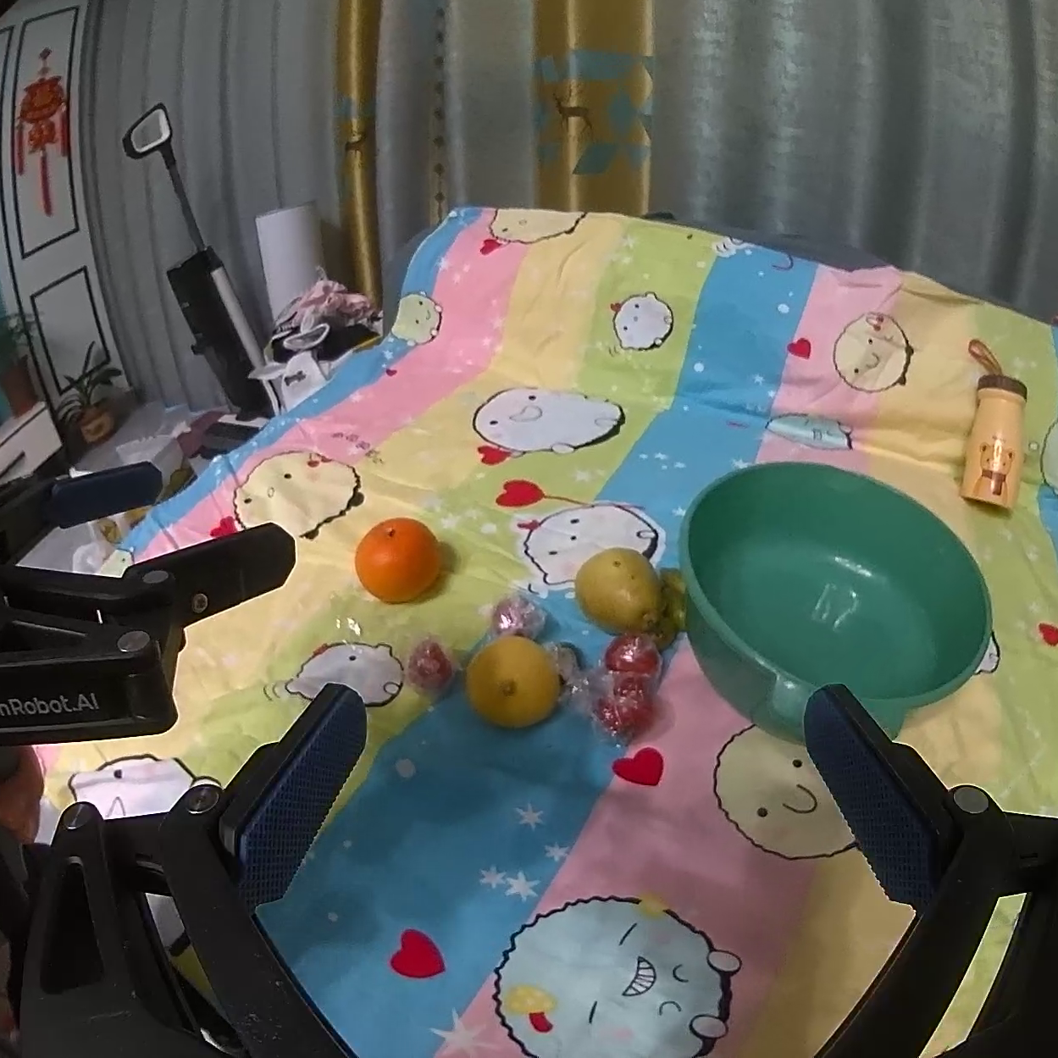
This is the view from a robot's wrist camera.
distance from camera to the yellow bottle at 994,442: 416 mm.
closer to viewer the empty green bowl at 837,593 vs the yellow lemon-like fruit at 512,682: The yellow lemon-like fruit.
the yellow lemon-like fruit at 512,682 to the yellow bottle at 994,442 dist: 516 mm.
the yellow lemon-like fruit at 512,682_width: 54 mm.
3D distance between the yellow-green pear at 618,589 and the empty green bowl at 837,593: 176 mm.
